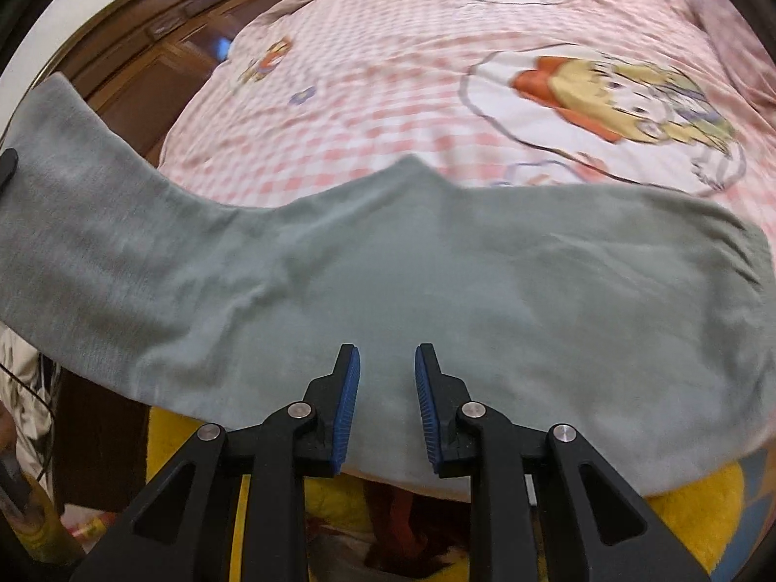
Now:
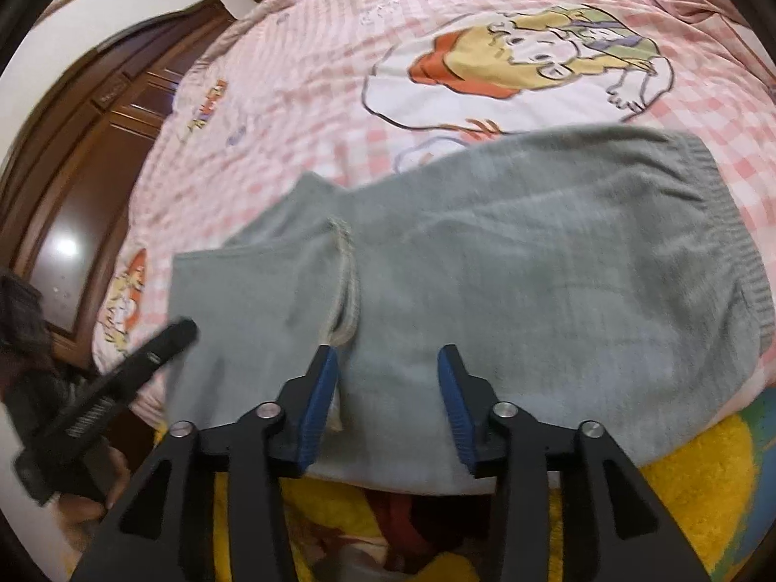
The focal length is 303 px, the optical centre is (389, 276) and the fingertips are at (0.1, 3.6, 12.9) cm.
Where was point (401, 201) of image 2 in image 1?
[531, 216]
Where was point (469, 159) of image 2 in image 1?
[596, 195]
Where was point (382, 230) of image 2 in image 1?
[509, 239]
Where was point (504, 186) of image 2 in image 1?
[623, 230]
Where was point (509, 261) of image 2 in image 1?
[623, 298]
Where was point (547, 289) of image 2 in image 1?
[644, 330]
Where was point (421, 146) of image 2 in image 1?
[536, 164]
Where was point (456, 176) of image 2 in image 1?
[586, 208]
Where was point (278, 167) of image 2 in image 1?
[362, 140]
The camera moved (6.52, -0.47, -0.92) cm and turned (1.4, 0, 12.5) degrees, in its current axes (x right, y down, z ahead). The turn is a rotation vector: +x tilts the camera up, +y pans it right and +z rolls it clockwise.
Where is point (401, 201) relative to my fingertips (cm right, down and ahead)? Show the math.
Match in image 1: (531, 216)
Lens distortion: too large to triangulate
Depth by eye ≈ 17.2 cm
Right of the camera = (x - centre x) · depth / focal length = (401 - 389) · 17.2 / 303 = 0.7 cm
Down from the camera = (y - centre y) · depth / focal length = (201 - 276) · 17.2 / 303 = -4.3 cm
From the fingertips = (right, down, depth) - fingertips = (0.7, -4.3, 17.2) - (0.1, 3.6, 12.9) = (0.6, -7.9, 4.3) cm
Between the fingers? no
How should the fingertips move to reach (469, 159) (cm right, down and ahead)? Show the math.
Match in image 1: (596, 195)
Lens distortion: too large to triangulate
Depth by eye ≈ 15.4 cm
Right of the camera ≈ 4.4 cm
Down from the camera ≈ -6.4 cm
From the fingertips = (right, down, depth) - fingertips = (4.4, -6.4, 15.4) - (0.1, 3.6, 12.9) = (4.3, -10.0, 2.5) cm
Between the fingers? no
